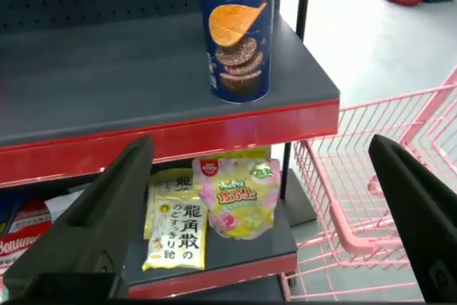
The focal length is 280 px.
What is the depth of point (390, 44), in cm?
225.1
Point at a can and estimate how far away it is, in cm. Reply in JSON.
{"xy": [238, 20], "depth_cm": 23.7}
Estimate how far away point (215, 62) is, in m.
0.27
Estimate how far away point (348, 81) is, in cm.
192.4
